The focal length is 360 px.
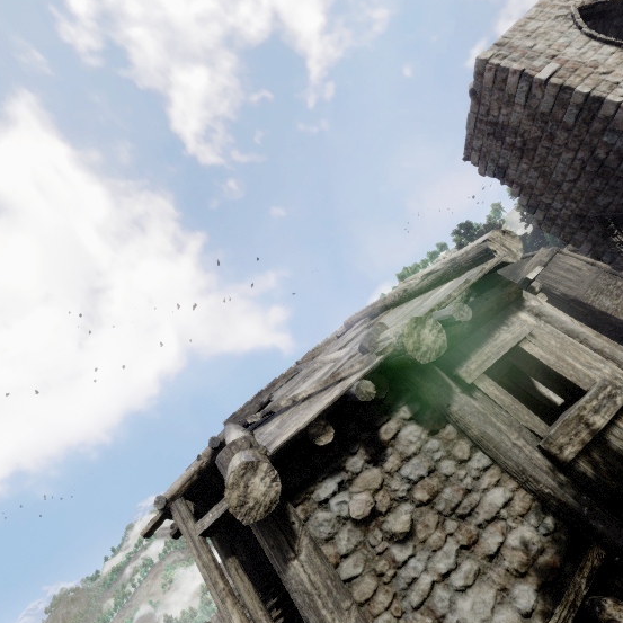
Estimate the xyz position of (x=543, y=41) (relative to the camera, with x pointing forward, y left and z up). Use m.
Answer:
(12.18, -7.37, 8.55)

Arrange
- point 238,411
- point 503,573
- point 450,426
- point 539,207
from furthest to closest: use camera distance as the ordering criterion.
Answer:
point 539,207 → point 238,411 → point 450,426 → point 503,573

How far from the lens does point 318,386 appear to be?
5.00m

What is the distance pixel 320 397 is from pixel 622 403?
12.0 feet

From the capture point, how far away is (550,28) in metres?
12.3

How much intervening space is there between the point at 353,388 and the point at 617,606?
9.65 feet

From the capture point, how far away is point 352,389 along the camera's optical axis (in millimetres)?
4197

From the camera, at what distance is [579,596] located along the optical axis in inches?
127

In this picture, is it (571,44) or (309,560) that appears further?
(571,44)

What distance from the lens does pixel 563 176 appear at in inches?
523

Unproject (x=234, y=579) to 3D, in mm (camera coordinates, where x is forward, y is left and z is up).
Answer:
(9400, 2093, -7333)

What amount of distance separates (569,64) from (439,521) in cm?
1389

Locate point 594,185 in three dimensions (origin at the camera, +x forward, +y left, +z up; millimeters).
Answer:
(12666, -9495, 4189)

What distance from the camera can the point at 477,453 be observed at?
4.18m

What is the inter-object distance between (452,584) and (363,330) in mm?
5517

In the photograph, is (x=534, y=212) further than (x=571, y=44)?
Yes

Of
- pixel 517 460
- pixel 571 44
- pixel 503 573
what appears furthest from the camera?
pixel 571 44

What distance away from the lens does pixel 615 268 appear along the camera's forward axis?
564 inches

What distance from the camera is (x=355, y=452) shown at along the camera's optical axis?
14.2 feet

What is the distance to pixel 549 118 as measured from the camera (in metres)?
12.2

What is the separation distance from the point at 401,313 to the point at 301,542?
13.9ft

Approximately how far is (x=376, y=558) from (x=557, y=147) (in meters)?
14.3

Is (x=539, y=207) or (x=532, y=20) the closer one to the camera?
(x=532, y=20)
